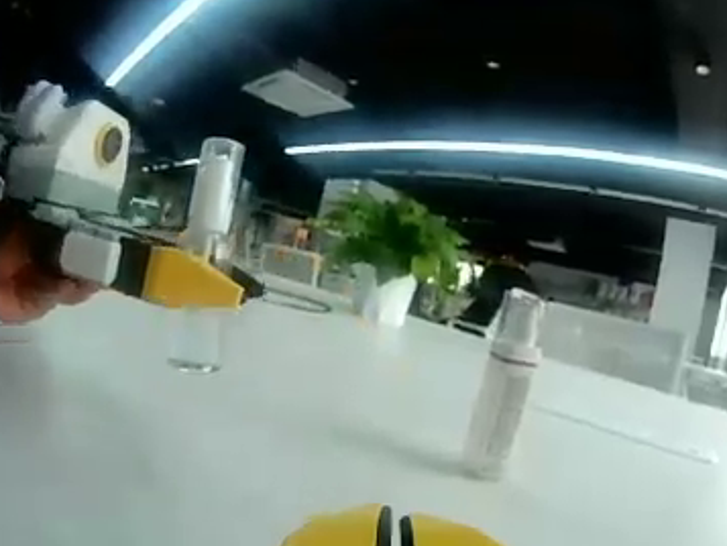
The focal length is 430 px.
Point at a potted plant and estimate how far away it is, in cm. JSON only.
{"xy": [408, 245], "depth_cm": 97.5}
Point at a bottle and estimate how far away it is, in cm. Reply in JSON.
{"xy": [512, 353], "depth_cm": 26.4}
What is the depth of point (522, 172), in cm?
507.6
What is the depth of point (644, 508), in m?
0.254
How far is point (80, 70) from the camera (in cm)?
347.7
